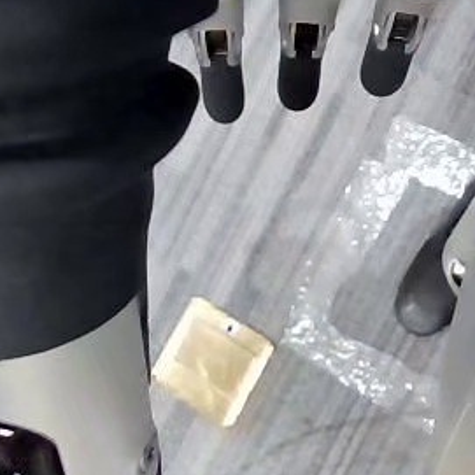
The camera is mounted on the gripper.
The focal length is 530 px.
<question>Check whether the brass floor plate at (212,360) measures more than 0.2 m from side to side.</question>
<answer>no</answer>
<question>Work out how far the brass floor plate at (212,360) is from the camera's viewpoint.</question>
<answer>About 0.576 m from the camera.</answer>
